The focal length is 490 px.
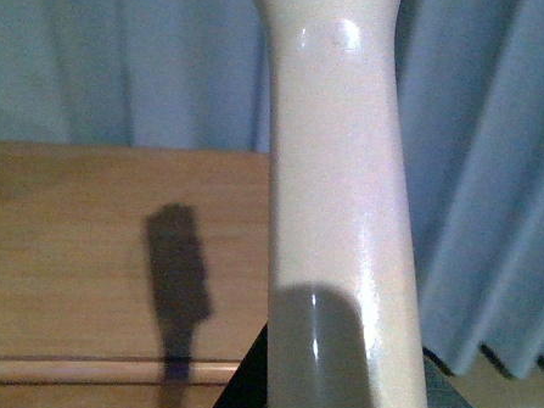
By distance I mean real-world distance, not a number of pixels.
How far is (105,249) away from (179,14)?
1.080 feet

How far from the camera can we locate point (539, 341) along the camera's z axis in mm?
831

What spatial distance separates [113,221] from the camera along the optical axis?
555 mm

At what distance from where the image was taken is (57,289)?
466 mm

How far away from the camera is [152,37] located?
66.4cm

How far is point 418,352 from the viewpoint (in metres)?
0.072

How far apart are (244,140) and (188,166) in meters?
0.132

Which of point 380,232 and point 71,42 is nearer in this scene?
point 380,232

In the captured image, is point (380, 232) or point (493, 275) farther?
point (493, 275)

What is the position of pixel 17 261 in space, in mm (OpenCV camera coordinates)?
(-257, 58, 491)

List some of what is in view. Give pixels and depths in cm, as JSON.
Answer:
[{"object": "brush", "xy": [335, 173], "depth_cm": 7.7}]

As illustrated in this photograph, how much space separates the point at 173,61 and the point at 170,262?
0.314m

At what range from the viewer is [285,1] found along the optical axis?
9.1 centimetres

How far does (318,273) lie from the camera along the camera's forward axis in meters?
0.072

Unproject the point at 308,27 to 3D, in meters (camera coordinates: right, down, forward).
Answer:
(0.007, -0.031, 0.087)

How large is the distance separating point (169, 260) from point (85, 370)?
0.474ft

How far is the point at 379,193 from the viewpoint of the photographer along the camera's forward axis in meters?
0.077
